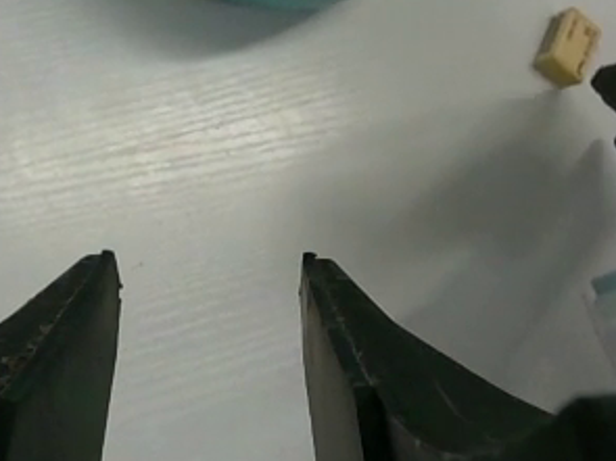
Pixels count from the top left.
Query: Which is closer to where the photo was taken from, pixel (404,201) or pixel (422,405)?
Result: Pixel (422,405)
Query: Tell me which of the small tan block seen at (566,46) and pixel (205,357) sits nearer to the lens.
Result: Pixel (205,357)
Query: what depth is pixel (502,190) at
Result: 39.2 centimeters
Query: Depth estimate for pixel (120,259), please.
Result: 30.7 centimeters
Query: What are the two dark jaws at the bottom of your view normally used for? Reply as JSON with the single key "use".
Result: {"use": "gripping objects"}
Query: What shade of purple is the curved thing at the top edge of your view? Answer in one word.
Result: Teal
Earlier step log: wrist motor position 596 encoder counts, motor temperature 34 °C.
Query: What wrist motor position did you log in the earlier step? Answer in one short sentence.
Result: The wrist motor position was 596 encoder counts.
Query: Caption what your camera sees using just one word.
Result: Tabletop
